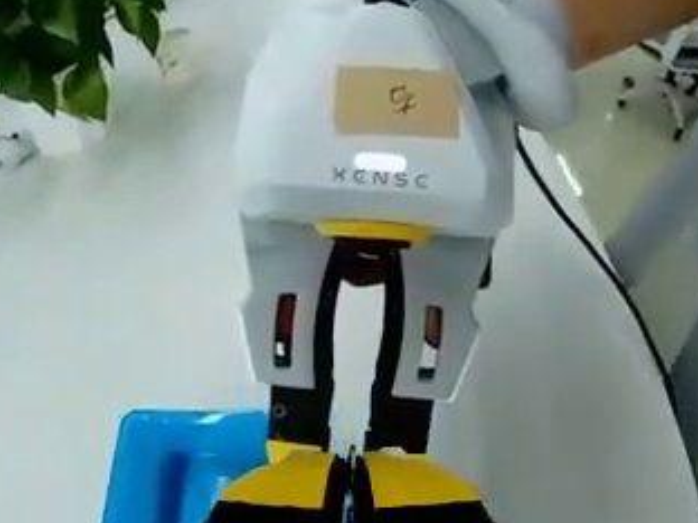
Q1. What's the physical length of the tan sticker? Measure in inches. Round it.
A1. Roughly 1 inch.

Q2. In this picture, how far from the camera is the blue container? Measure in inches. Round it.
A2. Roughly 10 inches.

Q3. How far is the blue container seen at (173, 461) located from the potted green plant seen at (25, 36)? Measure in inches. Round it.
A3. Roughly 18 inches.

